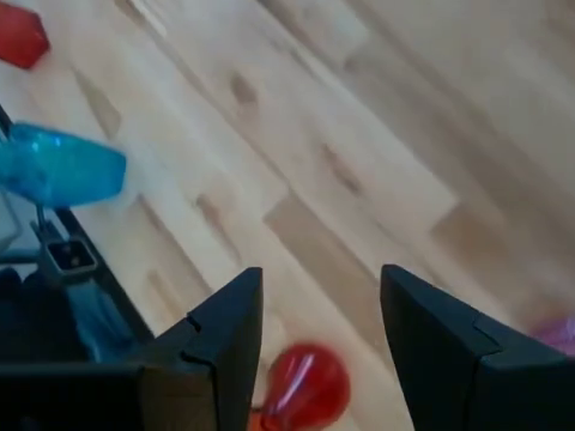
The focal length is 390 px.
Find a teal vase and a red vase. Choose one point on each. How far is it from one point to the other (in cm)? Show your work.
Teal vase: pixel (52, 167), depth ~ 33.6 cm
Red vase: pixel (309, 384), depth ~ 29.8 cm
Offset in the image plane ~ 28.1 cm
Depth offset = 33.6 - 29.8 = 3.8 cm
Straight-line distance = sqrt(offset in the image plane**2 + depth offset**2) = sqrt(28.1**2 + 3.8**2) = 28.4 cm
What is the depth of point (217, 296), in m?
0.084
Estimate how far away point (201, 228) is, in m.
0.383
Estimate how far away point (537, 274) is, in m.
0.268
